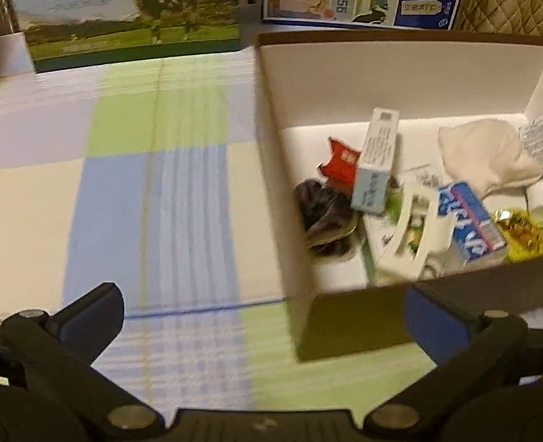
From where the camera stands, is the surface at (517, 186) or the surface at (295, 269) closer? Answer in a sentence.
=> Between the surface at (517, 186) and the surface at (295, 269), the one that comes first in depth is the surface at (295, 269).
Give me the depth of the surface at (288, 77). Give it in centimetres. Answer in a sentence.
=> The surface at (288, 77) lies at roughly 40.2 cm from the camera.
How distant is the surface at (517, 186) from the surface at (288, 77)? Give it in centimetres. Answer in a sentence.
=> The Euclidean distance from the surface at (288, 77) to the surface at (517, 186) measures 24.9 cm.
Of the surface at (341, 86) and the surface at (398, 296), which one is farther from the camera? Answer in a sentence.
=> Of the surface at (398, 296) and the surface at (341, 86), the more remote from the camera is the surface at (341, 86).
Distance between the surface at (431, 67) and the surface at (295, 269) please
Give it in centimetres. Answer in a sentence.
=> Going straight from the surface at (431, 67) to the surface at (295, 269) covers 27.0 cm.
